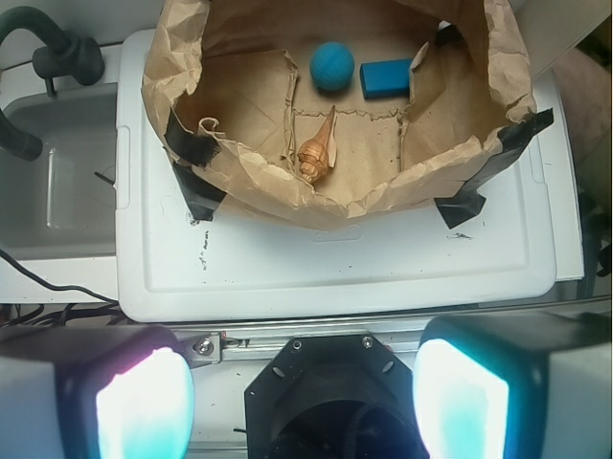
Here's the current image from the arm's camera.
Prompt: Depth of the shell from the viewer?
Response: 10.6 inches

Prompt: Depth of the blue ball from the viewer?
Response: 11.0 inches

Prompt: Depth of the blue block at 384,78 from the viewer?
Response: 11.4 inches

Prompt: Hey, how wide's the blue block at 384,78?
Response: 1.8 inches

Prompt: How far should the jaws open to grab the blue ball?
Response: 1.6 inches

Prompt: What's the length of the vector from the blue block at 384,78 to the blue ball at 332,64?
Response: 2.0 inches

